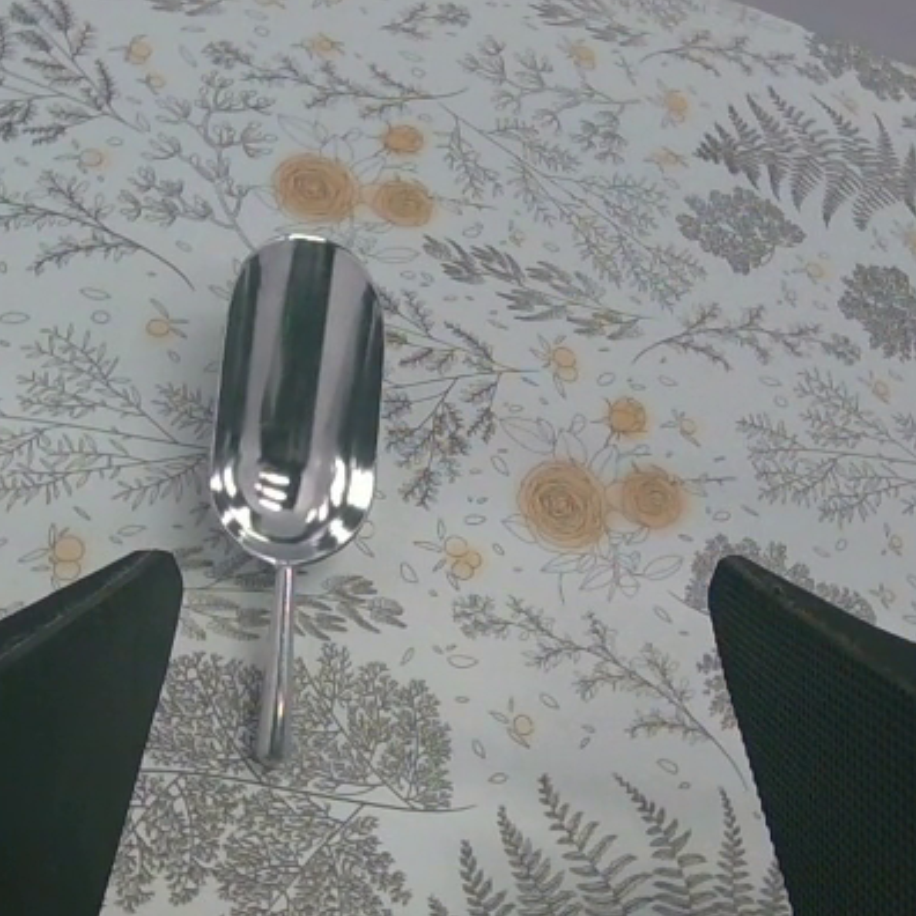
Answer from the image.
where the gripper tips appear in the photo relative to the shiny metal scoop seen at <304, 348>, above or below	below
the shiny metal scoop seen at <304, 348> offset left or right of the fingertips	2 in left
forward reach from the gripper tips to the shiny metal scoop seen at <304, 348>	6 in
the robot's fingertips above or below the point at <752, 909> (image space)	above
